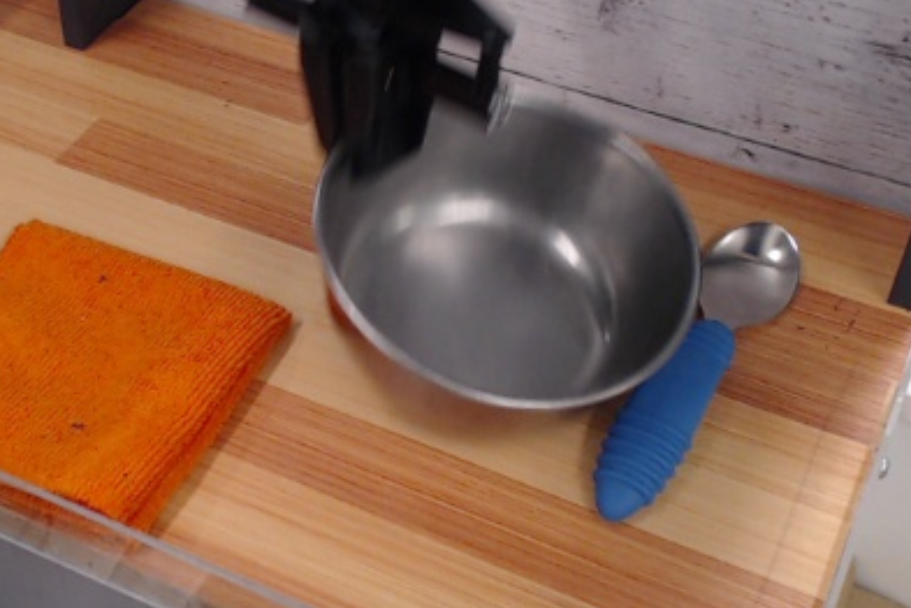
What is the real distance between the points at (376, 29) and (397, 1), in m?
0.024
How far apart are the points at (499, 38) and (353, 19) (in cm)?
5.9
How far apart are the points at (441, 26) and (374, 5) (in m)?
0.023
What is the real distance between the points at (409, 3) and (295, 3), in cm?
5.3
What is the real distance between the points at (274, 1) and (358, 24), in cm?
3.5
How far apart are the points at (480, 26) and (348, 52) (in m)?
0.056
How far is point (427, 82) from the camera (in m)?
0.412
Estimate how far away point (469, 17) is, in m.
0.393
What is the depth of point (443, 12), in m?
0.395
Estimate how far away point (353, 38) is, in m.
0.426
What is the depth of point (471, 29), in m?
0.388
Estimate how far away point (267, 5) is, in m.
0.448
